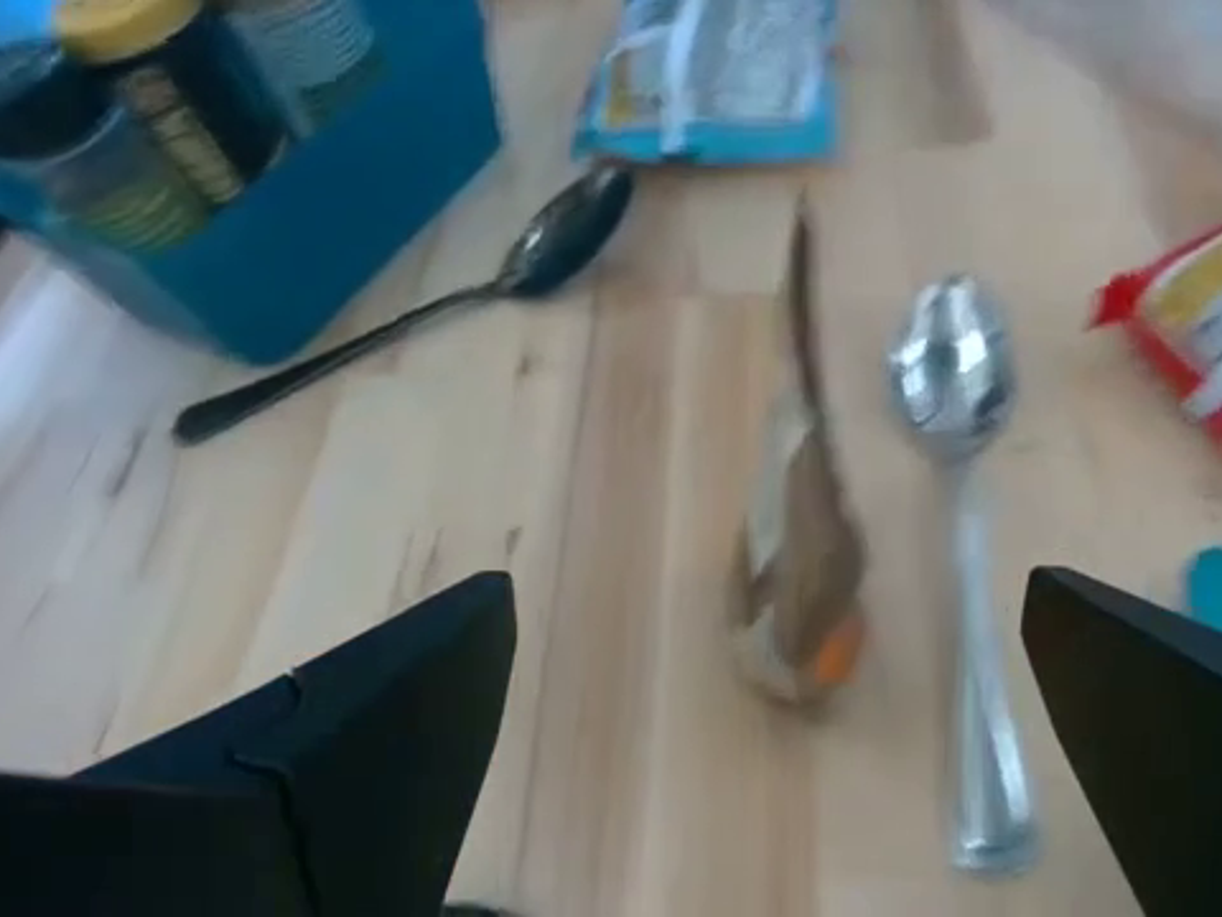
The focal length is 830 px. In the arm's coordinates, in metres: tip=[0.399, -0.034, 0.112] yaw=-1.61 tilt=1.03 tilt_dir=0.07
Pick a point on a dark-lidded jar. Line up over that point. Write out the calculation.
Dark-lidded jar: at (26, 103)
Where the gripper would land: (835, 848)
Error right in the image ≈ -0.242 m
Error up in the image ≈ 0.211 m
Image right, in the arm's axes = (cos(yaw), sin(yaw)) = (cos(-1.61), sin(-1.61)) = (-0.039, -0.999)
Image up, in the arm's axes = (-sin(yaw), cos(yaw)) = (0.999, -0.039)
Move = error right · image right + error up · image up = -0.242 · (-0.039, -0.999) + 0.211 · (0.999, -0.039) = (0.220, 0.234) m
Goal = tip + move = (0.399, -0.034) + (0.220, 0.234) = (0.619, 0.200) m
Distance to move = √(0.220² + 0.234²) = 0.321 m
Lined up before moving (within 0.02 m)? 0.321 ≥ 0.02, so no
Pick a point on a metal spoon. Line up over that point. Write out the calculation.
Metal spoon: at (568, 230)
Where the gripper would land: (835, 848)
Error right in the image ≈ -0.081 m
Error up in the image ≈ 0.218 m
Image right, in the arm's axes = (cos(yaw), sin(yaw)) = (cos(-1.61), sin(-1.61)) = (-0.039, -0.999)
Image up, in the arm's axes = (-sin(yaw), cos(yaw)) = (0.999, -0.039)
Move = error right · image right + error up · image up = -0.081 · (-0.039, -0.999) + 0.218 · (0.999, -0.039) = (0.221, 0.072) m
Goal = tip + move = (0.399, -0.034) + (0.221, 0.072) = (0.620, 0.038) m
Distance to move = √(0.221² + 0.072²) = 0.232 m
Lined up before moving (within 0.02 m)? 0.232 ≥ 0.02, so no
